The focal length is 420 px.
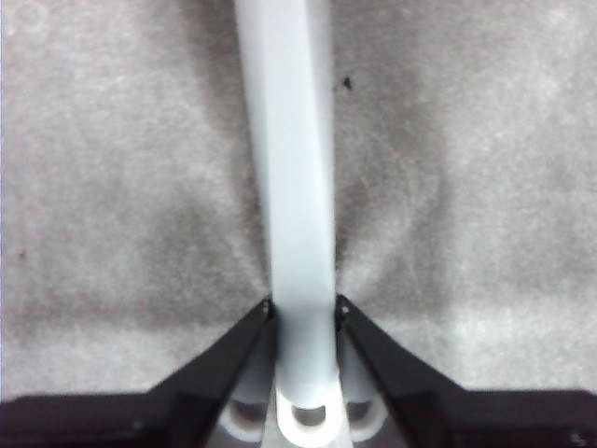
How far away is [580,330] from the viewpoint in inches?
5.42

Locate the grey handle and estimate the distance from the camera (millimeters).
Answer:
[288,187], 111 millimeters

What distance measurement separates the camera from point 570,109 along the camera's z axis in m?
0.14

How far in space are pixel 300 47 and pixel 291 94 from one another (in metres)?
0.01

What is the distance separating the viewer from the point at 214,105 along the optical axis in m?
0.13

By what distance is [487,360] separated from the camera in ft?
0.45

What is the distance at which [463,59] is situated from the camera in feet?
0.45

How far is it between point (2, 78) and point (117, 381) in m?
0.10

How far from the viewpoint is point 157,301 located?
0.13 meters

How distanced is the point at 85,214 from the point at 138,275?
0.03 metres

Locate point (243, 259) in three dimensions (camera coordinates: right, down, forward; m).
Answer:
(-0.020, 0.011, 0.134)

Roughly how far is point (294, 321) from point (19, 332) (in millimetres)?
87

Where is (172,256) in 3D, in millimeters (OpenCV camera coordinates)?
(-42, 10, 133)

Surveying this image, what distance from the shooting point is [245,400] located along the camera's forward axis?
0.09 meters

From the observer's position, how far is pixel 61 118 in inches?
5.21
